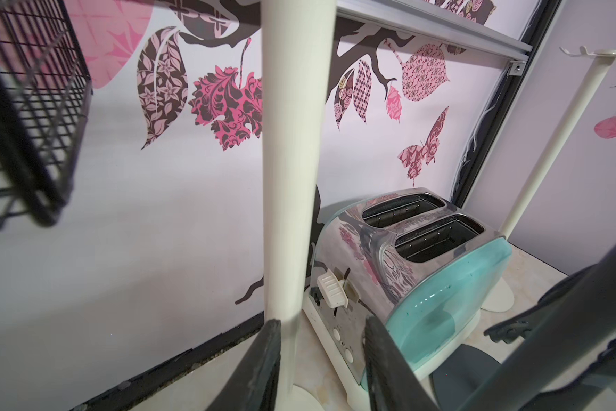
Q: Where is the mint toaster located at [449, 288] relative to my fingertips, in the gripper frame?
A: Right: 0.132 metres, down: 0.094 metres and forward: 0.111 metres.
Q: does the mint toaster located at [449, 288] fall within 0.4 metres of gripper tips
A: Yes.
